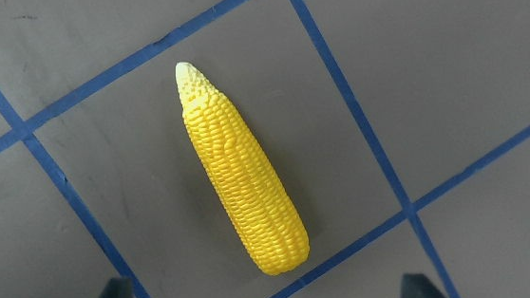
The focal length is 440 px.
<question>How wide is the corn from the gripper's point of view?</question>
<answer>About 4.6 centimeters</answer>
<question>What distance separates the corn from the camera?</question>
<answer>About 33.0 centimeters</answer>
